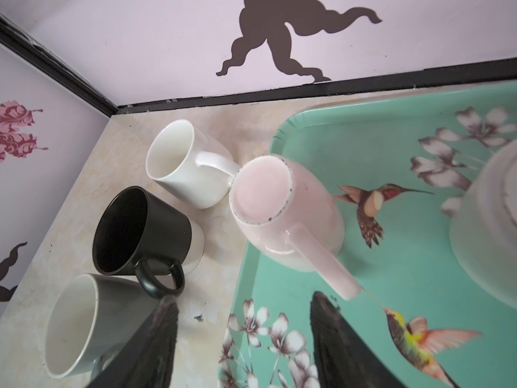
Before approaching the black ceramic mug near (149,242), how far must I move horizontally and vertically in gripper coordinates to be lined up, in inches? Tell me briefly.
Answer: The gripper should go 3.5 in left and 2.5 in down.
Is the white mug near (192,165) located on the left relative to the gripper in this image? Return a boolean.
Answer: True
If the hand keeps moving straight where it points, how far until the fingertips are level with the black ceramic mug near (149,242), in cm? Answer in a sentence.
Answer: The black ceramic mug near (149,242) lies ahead of the gripper tips, along the gripper axis, by 10.9 cm.
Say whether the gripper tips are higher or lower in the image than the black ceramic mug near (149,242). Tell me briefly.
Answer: In the image, the gripper tips appear lower than the black ceramic mug near (149,242).
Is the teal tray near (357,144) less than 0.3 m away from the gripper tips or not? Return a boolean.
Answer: True
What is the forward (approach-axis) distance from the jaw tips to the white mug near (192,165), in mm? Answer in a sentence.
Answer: Ignoring sideways offset, the white mug near (192,165) is ahead of the fingertips along the gripper's axis by 172 mm.
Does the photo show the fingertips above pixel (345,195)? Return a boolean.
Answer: False.
